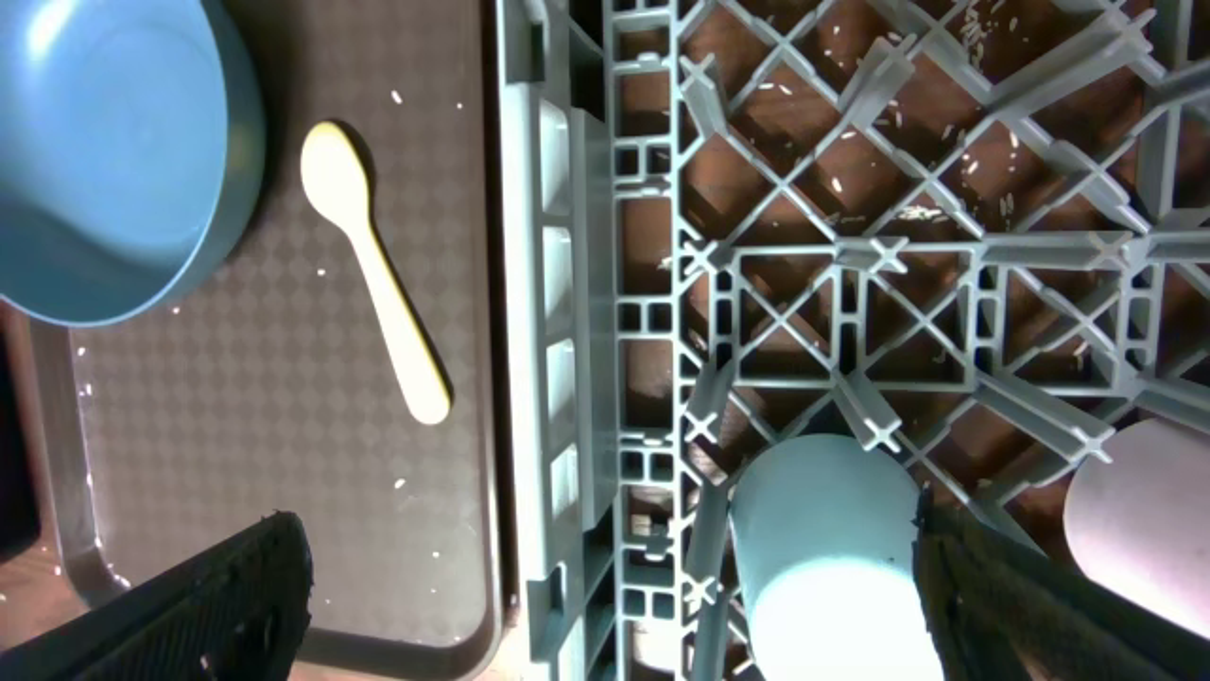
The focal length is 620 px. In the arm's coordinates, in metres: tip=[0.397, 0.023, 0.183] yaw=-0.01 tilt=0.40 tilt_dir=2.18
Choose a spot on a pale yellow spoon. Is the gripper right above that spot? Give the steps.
Pale yellow spoon: at (333, 173)
Going straight down, the gripper lands at: (683, 404)
Offset right in the picture ≈ -0.184 m
Offset up in the picture ≈ 0.092 m
Picture right, in the arm's axes = (cos(yaw), sin(yaw)) = (cos(-0.01), sin(-0.01)) = (1.000, -0.010)
Picture up, in the arm's axes = (-sin(yaw), cos(yaw)) = (0.010, 1.000)
Move = offset right · picture right + offset up · picture up = -0.184 · (1.000, -0.010) + 0.092 · (0.010, 1.000) = (-0.183, 0.094) m
Goal = tip + move = (0.397, 0.023) + (-0.183, 0.094) = (0.214, 0.117) m
Distance to move = √((-0.183)² + 0.094²) = 0.206 m
Lined up (within 0.02 m)? 0.206 ≥ 0.02, so no
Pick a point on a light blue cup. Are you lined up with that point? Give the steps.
Light blue cup: at (133, 116)
Going straight down, the gripper lands at: (683, 404)
Offset right in the picture ≈ -0.311 m
Offset up in the picture ≈ 0.127 m
Picture right, in the arm's axes = (cos(yaw), sin(yaw)) = (cos(-0.01), sin(-0.01)) = (1.000, -0.010)
Picture up, in the arm's axes = (-sin(yaw), cos(yaw)) = (0.010, 1.000)
Move = offset right · picture right + offset up · picture up = -0.311 · (1.000, -0.010) + 0.127 · (0.010, 1.000) = (-0.310, 0.130) m
Goal = tip + move = (0.397, 0.023) + (-0.310, 0.130) = (0.087, 0.153) m
Distance to move = √((-0.310)² + 0.130²) = 0.336 m
Lined up (within 0.02 m)? 0.336 ≥ 0.02, so no
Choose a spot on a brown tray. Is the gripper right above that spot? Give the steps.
Brown tray: at (224, 413)
Going straight down, the gripper lands at: (683, 404)
Offset right in the picture ≈ -0.269 m
Offset up in the picture ≈ -0.038 m
Picture right, in the arm's axes = (cos(yaw), sin(yaw)) = (cos(-0.01), sin(-0.01)) = (1.000, -0.010)
Picture up, in the arm's axes = (-sin(yaw), cos(yaw)) = (0.010, 1.000)
Move = offset right · picture right + offset up · picture up = -0.269 · (1.000, -0.010) + (-0.038) · (0.010, 1.000) = (-0.269, -0.035) m
Goal = tip + move = (0.397, 0.023) + (-0.269, -0.035) = (0.128, -0.012) m
Distance to move = √((-0.269)² + (-0.035)²) = 0.271 m
Lined up (within 0.02 m)? 0.271 ≥ 0.02, so no
